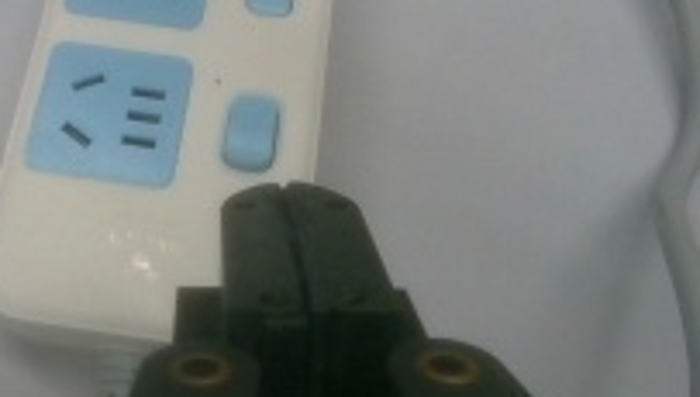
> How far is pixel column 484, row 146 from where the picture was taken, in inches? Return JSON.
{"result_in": 8.6}
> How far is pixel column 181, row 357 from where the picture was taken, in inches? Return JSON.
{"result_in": 2.8}
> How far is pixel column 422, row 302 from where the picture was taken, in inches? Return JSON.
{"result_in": 7.8}
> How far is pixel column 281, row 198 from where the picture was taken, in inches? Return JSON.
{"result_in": 4.6}
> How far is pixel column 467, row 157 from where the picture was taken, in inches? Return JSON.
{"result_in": 8.5}
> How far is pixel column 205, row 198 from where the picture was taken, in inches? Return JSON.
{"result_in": 6.5}
